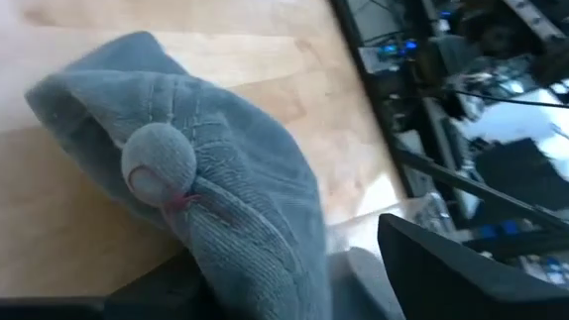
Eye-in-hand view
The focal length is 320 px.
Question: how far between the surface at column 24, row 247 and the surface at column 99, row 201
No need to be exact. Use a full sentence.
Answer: The vector from the surface at column 24, row 247 to the surface at column 99, row 201 has a length of 4 cm.

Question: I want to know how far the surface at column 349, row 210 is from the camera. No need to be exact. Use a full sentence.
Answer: Measured from the camera, the surface at column 349, row 210 is 40 cm away.

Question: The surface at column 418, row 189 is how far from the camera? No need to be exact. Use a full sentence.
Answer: From the lens, the surface at column 418, row 189 is about 67 cm away.

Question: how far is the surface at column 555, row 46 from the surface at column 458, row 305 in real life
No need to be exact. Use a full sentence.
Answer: The distance from the surface at column 458, row 305 to the surface at column 555, row 46 is 34 cm.

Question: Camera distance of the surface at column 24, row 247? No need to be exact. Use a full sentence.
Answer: The picture puts the surface at column 24, row 247 at a depth of 13 cm.

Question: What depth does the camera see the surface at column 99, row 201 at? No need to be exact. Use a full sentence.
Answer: Relative to the camera, the surface at column 99, row 201 sits at a depth of 16 cm.

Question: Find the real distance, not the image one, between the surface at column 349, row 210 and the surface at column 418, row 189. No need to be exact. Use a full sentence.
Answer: The straight-line distance between the surface at column 349, row 210 and the surface at column 418, row 189 is 34 cm.

